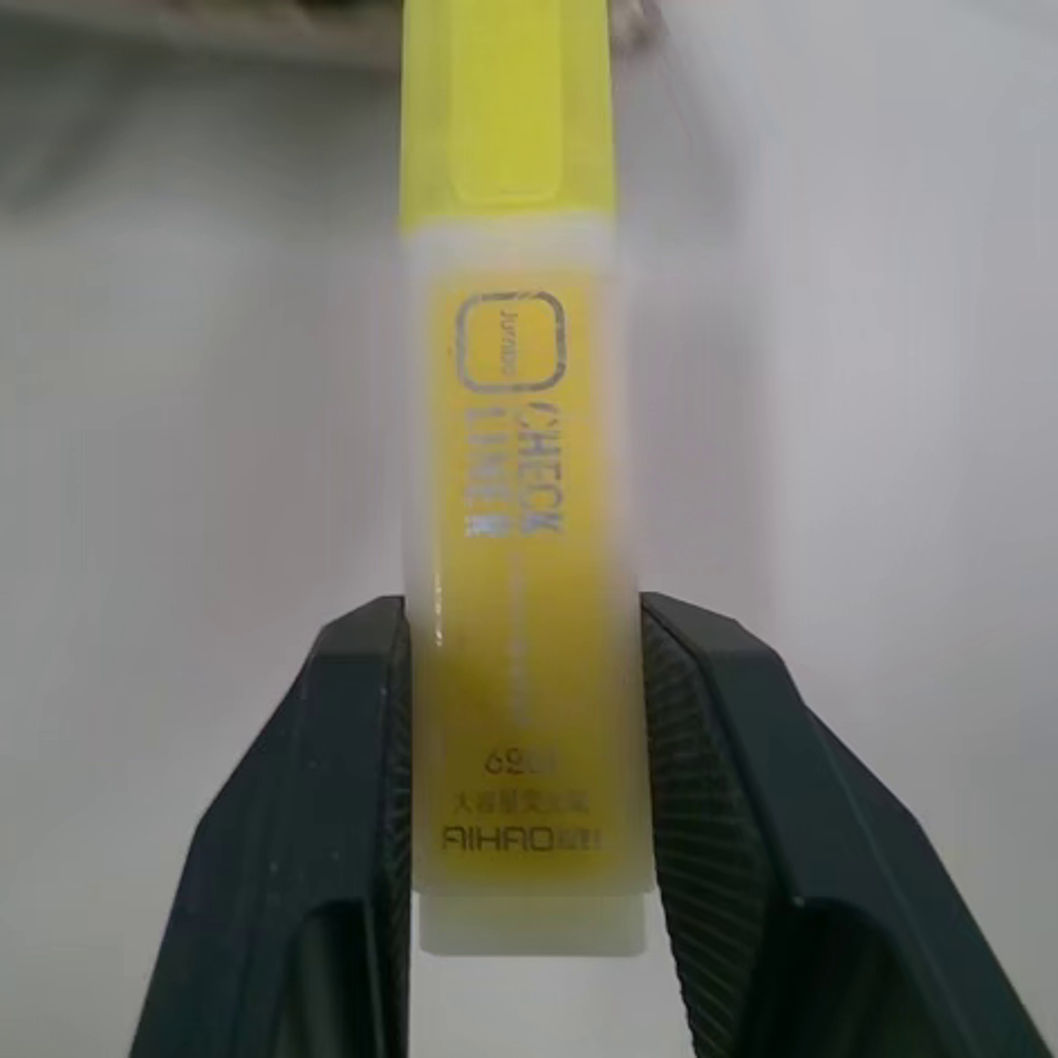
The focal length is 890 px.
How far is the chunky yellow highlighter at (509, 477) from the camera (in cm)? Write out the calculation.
Physical span ≈ 2.0 cm
Opposite edges: (415, 480), (617, 475)
Span in the image = √((617 - 415)² + (480 - 475)²) = 202 px
Distance = focal length × physical span / span in the image = 890 × 2.0 / 202 = 8.8 cm
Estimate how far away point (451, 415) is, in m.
0.090
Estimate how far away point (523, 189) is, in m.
0.095
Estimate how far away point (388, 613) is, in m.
0.086
